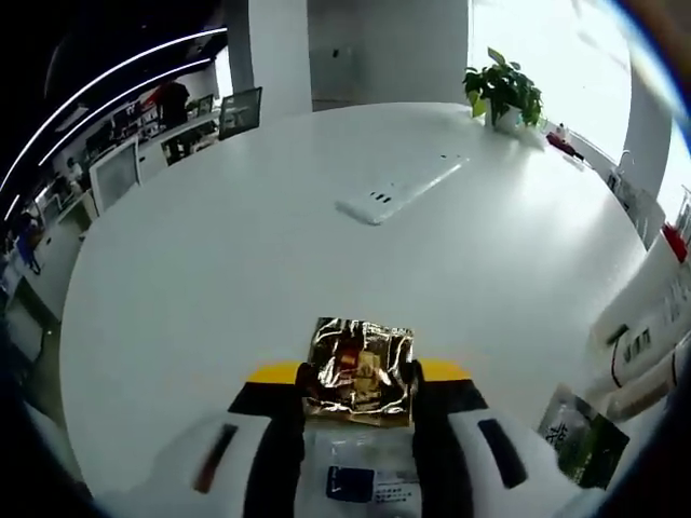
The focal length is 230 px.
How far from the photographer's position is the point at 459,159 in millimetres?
344

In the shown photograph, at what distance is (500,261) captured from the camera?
0.565ft

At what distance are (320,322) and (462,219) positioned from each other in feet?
0.578

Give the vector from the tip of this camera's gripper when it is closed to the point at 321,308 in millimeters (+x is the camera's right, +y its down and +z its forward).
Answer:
(-17, -18, 25)

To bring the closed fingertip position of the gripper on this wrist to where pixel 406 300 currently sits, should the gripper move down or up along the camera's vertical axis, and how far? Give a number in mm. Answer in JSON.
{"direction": "up", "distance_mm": 22}

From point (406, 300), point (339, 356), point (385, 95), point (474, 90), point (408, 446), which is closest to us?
point (408, 446)

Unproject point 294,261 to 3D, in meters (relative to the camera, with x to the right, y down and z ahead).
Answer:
(-0.045, 0.002, 0.180)

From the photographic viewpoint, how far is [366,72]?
2.101m

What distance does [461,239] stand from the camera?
194 mm

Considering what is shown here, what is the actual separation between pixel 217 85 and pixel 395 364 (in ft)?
21.514

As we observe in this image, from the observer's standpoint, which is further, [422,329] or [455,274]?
[455,274]

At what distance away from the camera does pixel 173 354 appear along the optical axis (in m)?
0.119

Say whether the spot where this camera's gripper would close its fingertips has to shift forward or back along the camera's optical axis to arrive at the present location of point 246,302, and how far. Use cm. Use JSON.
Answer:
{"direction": "forward", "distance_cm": 2.9}

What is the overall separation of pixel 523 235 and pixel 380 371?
0.212 m

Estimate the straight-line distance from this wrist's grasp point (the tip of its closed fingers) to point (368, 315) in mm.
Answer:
28

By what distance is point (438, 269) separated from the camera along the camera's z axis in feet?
0.558

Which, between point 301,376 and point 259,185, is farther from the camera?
point 259,185

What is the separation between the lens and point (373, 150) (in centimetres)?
35.9

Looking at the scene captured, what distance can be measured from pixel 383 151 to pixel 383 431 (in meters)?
0.380

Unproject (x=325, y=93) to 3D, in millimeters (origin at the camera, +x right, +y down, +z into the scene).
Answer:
(-350, -2390, 2639)

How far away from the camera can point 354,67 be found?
6.962ft

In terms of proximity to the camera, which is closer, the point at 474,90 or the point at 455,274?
the point at 455,274

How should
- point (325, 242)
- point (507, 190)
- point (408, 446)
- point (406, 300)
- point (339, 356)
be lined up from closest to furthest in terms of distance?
point (408, 446), point (339, 356), point (406, 300), point (325, 242), point (507, 190)

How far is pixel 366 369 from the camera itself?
0.116m

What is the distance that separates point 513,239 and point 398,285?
14.6 centimetres

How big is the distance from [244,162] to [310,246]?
0.935 ft

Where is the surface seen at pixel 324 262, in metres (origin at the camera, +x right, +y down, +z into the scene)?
(-0.020, 0.003, 0.178)
